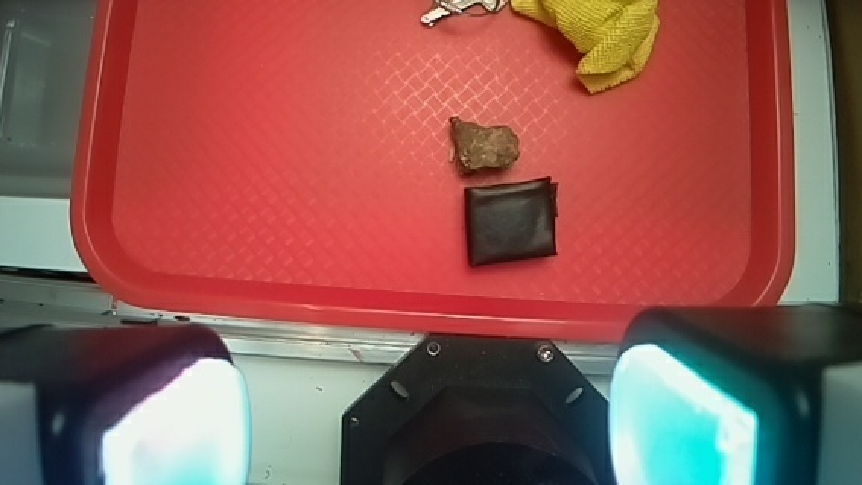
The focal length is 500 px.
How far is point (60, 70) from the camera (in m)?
0.324
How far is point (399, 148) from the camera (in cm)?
29.7
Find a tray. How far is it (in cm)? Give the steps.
Position in the image: (253, 260)
Endpoints: (90, 60), (789, 96)
Size in pixels = √((789 - 90)² + (96 - 60)²) = 700 px
Real size ≈ 41.4 cm
Depth = focal length · real size / size in pixels = 500 · 41.4 / 700 = 29.6 cm
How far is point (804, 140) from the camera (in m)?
0.289
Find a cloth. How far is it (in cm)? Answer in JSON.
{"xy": [595, 3], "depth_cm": 27.6}
